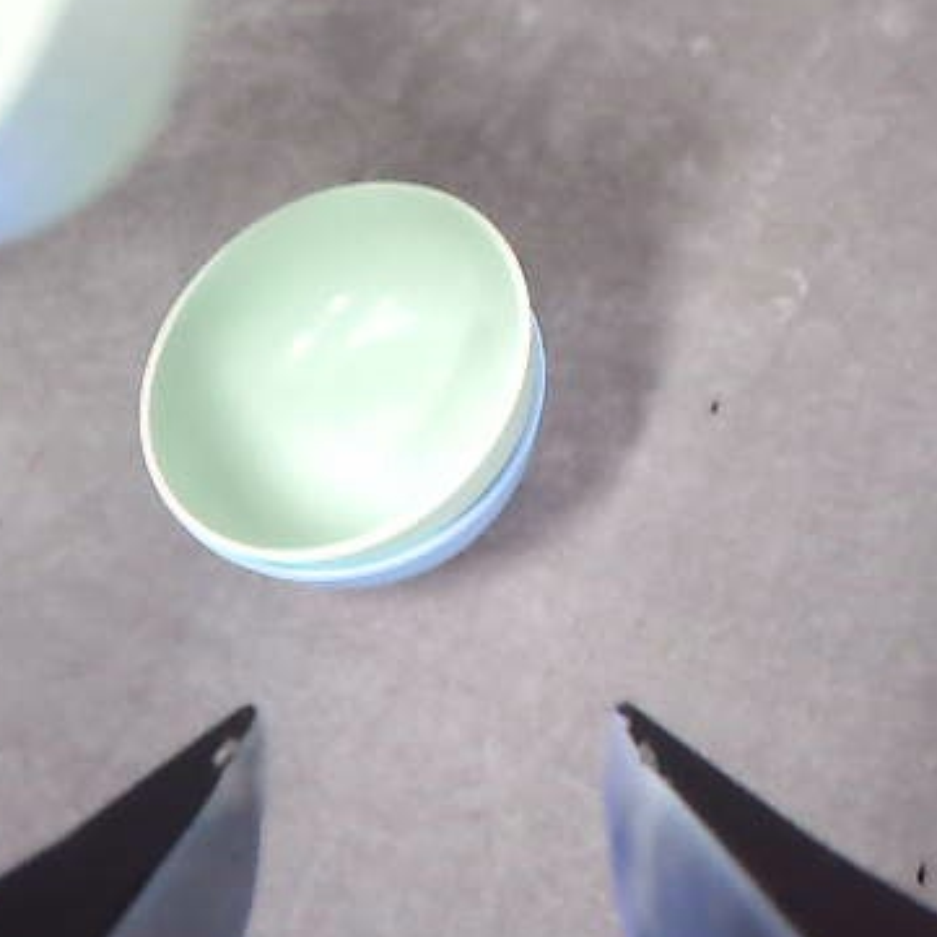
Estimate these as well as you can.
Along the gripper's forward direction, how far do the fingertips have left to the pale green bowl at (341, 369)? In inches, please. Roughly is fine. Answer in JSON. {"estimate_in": 12}
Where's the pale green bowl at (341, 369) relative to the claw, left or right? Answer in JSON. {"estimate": "left"}
